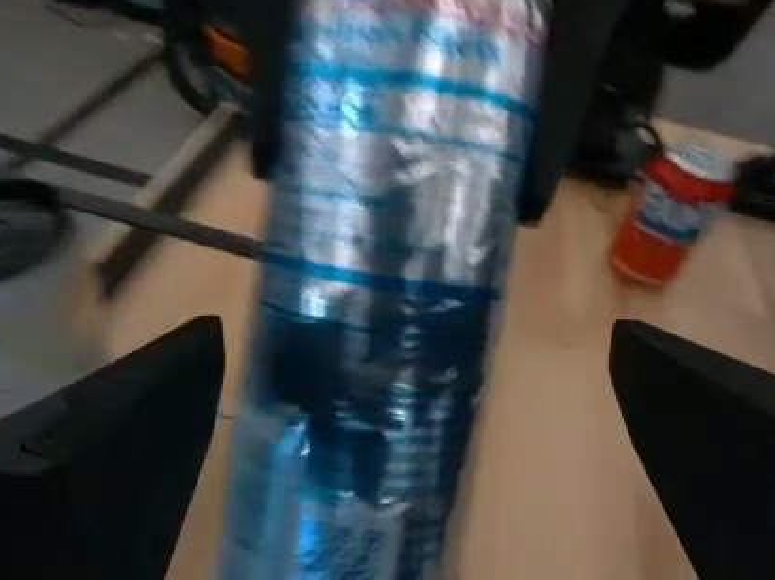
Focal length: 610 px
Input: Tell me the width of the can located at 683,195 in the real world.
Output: About 6.1 cm.
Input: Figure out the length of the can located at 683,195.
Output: About 12.7 cm.
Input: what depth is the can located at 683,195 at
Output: About 48.3 cm.
